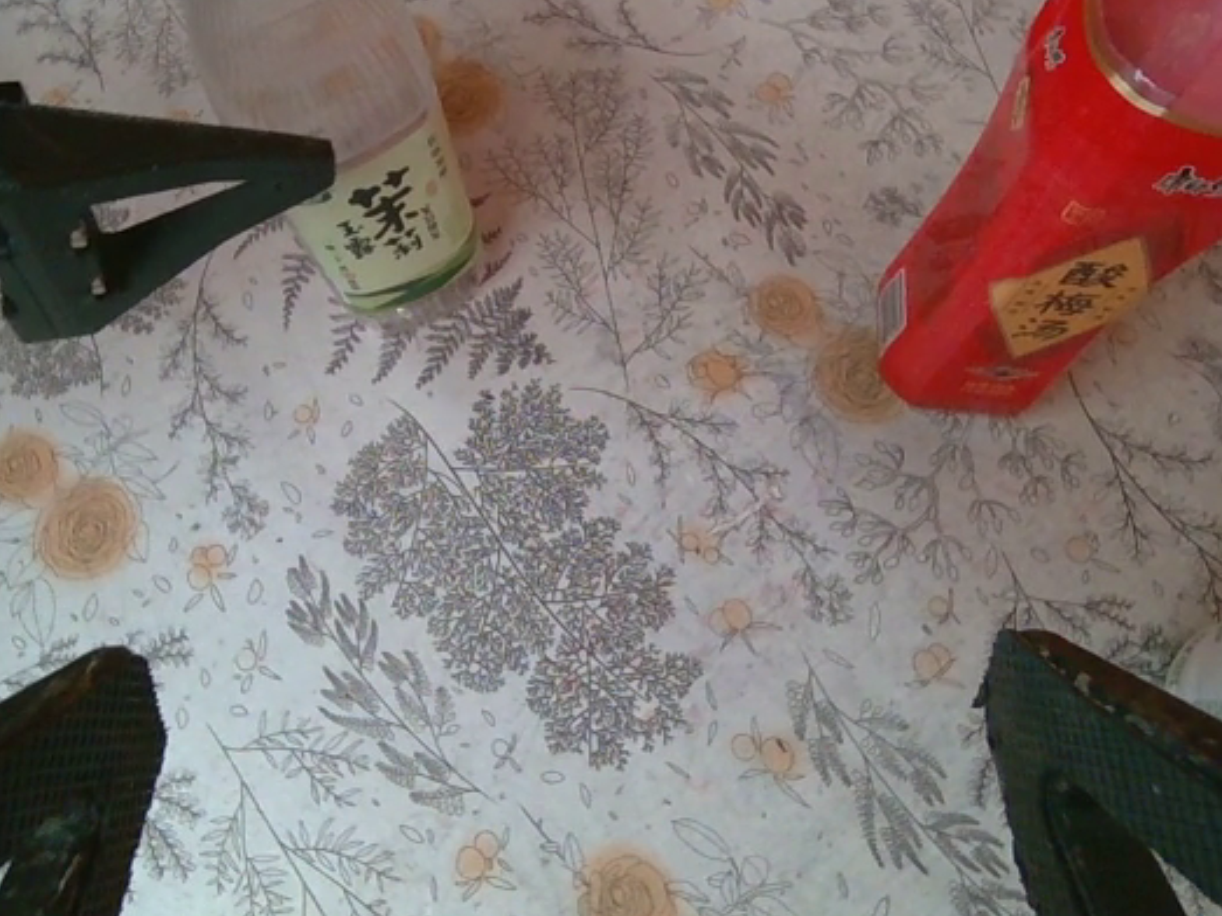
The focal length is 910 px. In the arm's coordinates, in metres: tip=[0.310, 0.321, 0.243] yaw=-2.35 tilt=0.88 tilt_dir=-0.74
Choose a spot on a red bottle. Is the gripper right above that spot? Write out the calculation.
Red bottle: at (1064, 211)
Spot straight below the gripper: (607, 748)
Error right in the image ≈ 0.114 m
Error up in the image ≈ 0.112 m
Image right, in the arm's axes = (cos(yaw), sin(yaw)) = (cos(-2.35), sin(-2.35)) = (-0.703, -0.711)
Image up, in the arm's axes = (-sin(yaw), cos(yaw)) = (0.711, -0.703)
Move = error right * image right + error up * image up = 0.114 * (-0.703, -0.711) + 0.112 * (0.711, -0.703) = (-0.001, -0.160) m
Target = tip + move = (0.310, 0.321) + (-0.001, -0.160) = (0.309, 0.161) m
Distance to move = sqrt((-0.001)^2 + (-0.160)^2) = 0.160 m
Lined up (within 0.02 m)? 0.160 >= 0.02, so no
